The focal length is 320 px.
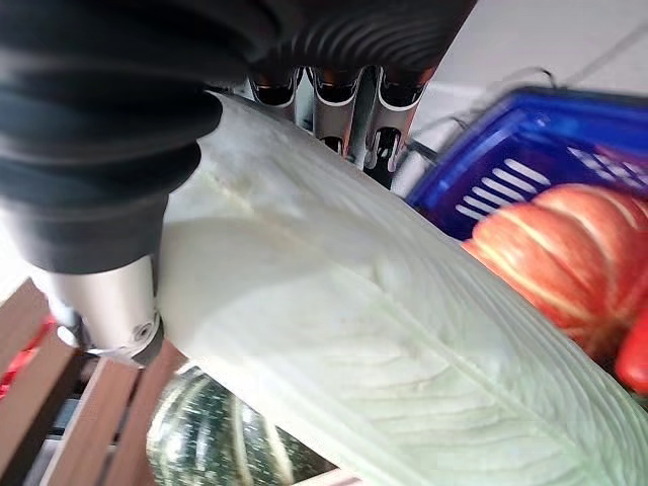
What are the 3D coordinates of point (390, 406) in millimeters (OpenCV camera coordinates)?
(24, 43, 93)

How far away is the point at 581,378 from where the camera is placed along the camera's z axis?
11.8cm

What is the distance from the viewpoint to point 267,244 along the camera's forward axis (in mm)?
89

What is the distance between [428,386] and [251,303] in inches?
2.24

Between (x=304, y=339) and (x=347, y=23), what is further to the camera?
(x=304, y=339)

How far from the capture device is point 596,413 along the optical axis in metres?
0.115

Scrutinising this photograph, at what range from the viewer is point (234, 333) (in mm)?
88

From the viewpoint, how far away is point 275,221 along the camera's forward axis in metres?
0.090

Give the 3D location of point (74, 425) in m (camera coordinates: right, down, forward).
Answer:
(-0.289, 0.208, 0.402)

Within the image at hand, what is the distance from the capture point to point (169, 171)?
61mm

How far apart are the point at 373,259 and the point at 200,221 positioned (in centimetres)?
5.0

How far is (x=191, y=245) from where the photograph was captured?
8.9 centimetres

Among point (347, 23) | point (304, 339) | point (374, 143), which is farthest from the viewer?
point (374, 143)

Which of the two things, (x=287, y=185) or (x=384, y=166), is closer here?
(x=287, y=185)

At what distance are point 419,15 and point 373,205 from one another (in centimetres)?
5.1

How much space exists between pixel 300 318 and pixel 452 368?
48mm

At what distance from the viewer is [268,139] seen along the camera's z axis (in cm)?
10.1

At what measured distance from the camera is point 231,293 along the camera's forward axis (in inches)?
3.46

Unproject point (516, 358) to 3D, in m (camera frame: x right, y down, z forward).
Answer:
(0.067, 0.033, 0.104)

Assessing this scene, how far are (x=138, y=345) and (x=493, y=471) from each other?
0.363 feet

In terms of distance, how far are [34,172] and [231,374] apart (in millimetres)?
64

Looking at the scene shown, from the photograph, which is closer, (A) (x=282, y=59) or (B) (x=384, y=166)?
(A) (x=282, y=59)

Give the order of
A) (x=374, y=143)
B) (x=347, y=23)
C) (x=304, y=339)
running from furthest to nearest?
(x=374, y=143) > (x=304, y=339) > (x=347, y=23)
